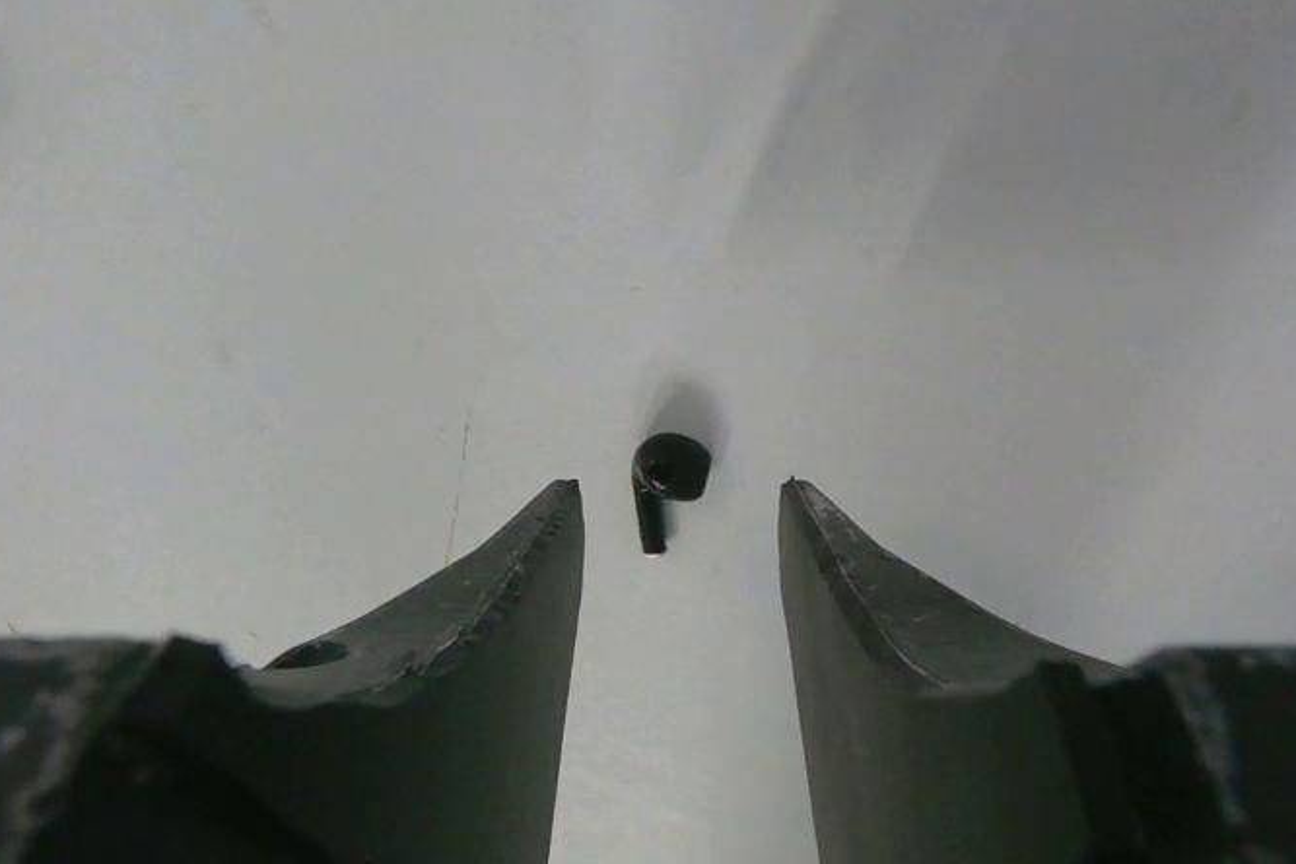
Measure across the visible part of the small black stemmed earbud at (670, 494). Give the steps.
Physical size ≈ 1.6 cm
Edges: (634, 494), (702, 494)
Size in pixels = 702 - 634 = 68 px
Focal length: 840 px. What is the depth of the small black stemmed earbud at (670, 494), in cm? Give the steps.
Depth = focal length × physical size / size in pixels = 840 × 1.6 / 68 = 19.8 cm
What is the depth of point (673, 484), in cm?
19.2
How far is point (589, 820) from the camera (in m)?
0.219
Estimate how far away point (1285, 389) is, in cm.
17.7
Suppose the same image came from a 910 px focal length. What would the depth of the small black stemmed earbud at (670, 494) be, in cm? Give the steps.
Depth = focal length × physical size / size in pixels = 910 × 1.6 / 68 = 21.4 cm
